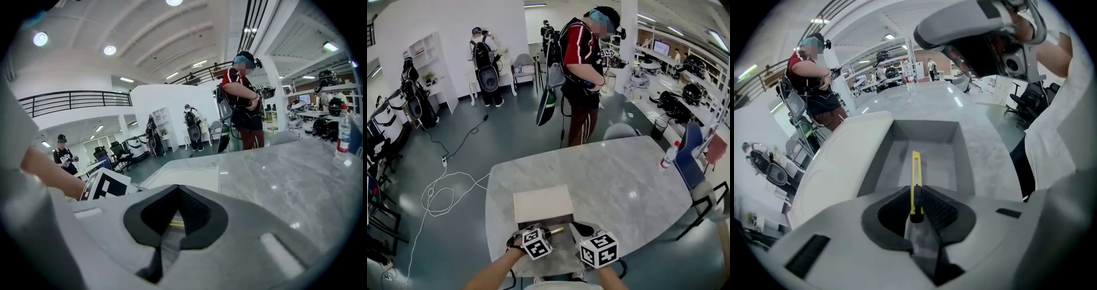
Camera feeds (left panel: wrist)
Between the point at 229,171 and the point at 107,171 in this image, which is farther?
the point at 229,171

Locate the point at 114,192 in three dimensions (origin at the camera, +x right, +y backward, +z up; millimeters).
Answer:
(-113, -114, -84)

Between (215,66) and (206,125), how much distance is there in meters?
3.748

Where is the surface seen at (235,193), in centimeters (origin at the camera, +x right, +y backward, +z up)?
(18.2, -23.0, -16.6)

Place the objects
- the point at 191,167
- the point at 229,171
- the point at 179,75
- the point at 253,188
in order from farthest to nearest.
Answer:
the point at 179,75
the point at 191,167
the point at 229,171
the point at 253,188

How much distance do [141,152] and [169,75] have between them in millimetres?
6179

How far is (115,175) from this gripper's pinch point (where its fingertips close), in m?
0.114

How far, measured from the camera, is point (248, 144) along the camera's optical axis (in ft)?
2.753

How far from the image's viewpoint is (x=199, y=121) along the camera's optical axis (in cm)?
286.9

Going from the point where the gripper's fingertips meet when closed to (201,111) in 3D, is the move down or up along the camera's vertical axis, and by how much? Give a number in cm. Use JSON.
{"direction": "up", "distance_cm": 127.4}

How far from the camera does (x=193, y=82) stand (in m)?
4.048

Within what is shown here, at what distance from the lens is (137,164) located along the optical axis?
3141 mm

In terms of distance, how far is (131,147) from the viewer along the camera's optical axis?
10.917 feet

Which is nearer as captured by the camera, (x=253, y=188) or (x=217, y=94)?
(x=253, y=188)

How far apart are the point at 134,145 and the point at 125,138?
0.918m

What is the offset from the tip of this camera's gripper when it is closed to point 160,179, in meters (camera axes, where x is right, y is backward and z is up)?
(-0.068, -0.203, -0.083)

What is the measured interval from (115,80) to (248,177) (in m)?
6.543

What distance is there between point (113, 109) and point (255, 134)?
16.393 ft

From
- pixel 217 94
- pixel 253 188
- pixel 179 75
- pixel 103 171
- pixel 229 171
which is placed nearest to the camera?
pixel 103 171

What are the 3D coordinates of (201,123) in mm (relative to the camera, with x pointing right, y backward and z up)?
(723, -2919, 702)

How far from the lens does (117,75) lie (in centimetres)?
340.1

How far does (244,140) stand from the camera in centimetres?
87.0

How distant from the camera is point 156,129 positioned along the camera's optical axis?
350.8 cm

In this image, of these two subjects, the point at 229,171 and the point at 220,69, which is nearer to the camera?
the point at 229,171

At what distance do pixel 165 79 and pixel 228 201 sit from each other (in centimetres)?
801.6

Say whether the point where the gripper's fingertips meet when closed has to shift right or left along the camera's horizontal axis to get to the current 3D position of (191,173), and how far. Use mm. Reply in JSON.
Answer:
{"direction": "right", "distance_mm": 44}

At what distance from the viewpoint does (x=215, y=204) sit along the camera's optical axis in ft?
0.199
